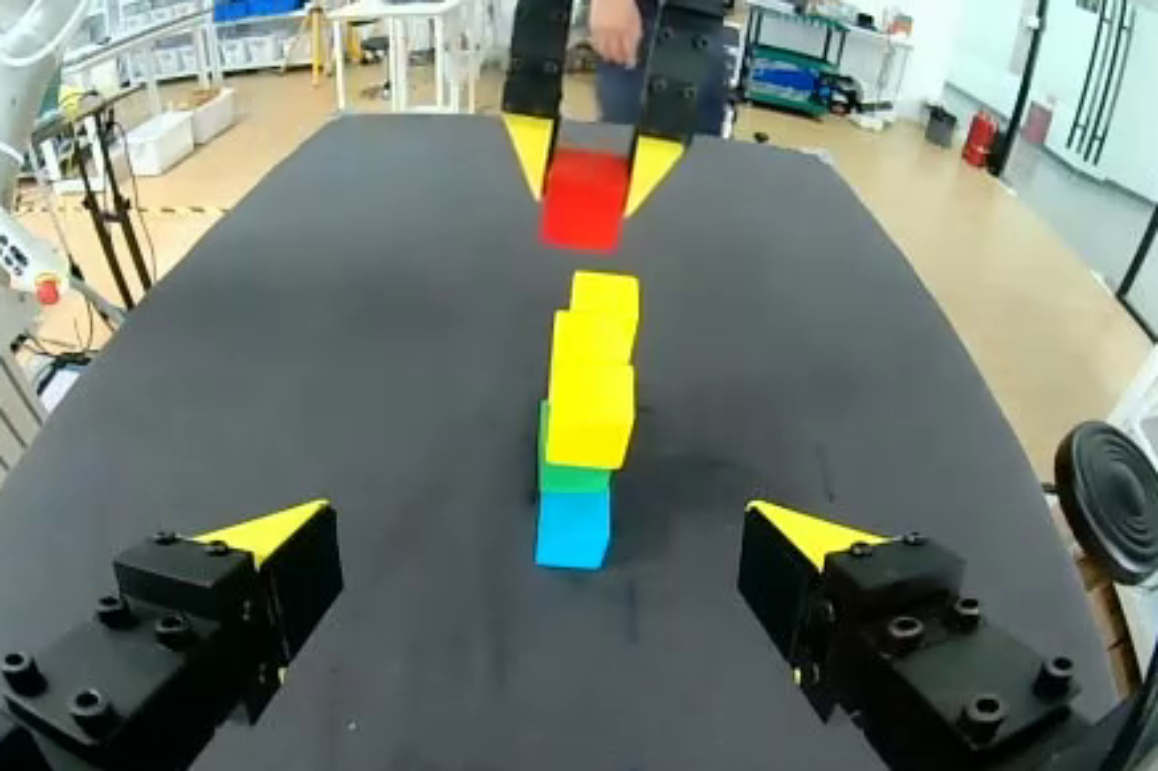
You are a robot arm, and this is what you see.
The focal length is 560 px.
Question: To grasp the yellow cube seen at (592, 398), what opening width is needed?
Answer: ~3.1 centimetres

